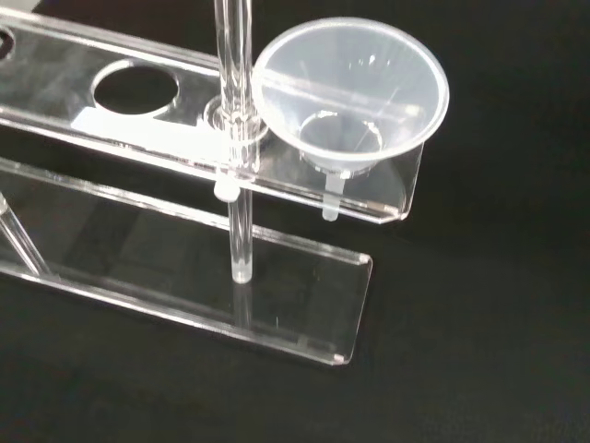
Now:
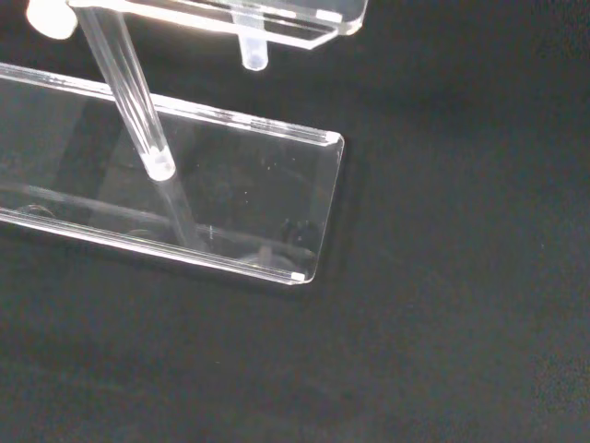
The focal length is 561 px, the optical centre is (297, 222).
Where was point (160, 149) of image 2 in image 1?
[246, 262]
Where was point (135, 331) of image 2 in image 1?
[220, 392]
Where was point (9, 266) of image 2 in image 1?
[132, 339]
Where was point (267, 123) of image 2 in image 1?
[317, 245]
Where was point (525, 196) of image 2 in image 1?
[504, 310]
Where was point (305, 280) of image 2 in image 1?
[344, 361]
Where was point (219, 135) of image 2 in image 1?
[284, 252]
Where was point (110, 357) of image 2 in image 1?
[203, 410]
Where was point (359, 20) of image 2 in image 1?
[407, 212]
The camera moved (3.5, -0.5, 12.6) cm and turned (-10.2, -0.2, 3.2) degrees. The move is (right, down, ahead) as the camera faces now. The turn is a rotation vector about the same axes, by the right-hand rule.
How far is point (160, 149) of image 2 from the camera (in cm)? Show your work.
Match in image 1: (246, 262)
Lens distortion: small
With the camera's turn undone = (246, 262) rotated by (10.2, 0.2, -3.2) degrees = (247, 165)
Shift in x = 247 - 160 = 87 px
Pixels from centre = 247 - 297 = -50 px
Depth = (focal length · move right - pixels from centre · move ahead) / shift = (561 · 3.5 - (-50) · 12.6) / 87 = (1963.5 - (-630)) / 87 = 2593.5 / 87 = 29.8 cm
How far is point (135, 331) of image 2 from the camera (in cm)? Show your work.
Match in image 1: (220, 392)
Lens distortion: small
With the camera's turn undone = (220, 392) rotated by (10.2, 0.2, -3.2) degrees = (231, 291)
Shift in x = 231 - 135 = 96 px
Pixels from centre = 231 - 297 = -66 px
Depth = (focal length · move right - pixels from centre · move ahead) / shift = (561 · 3.5 - (-66) · 12.6) / 96 = (1963.5 - (-831.6)) / 96 = 2795.1 / 96 = 29.1 cm
